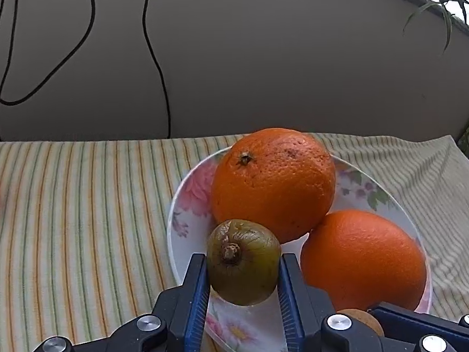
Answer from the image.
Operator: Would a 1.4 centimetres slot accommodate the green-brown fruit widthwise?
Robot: No.
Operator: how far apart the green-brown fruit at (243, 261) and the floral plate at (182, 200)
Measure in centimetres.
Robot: 8.4
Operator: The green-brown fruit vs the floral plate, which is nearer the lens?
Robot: green-brown fruit
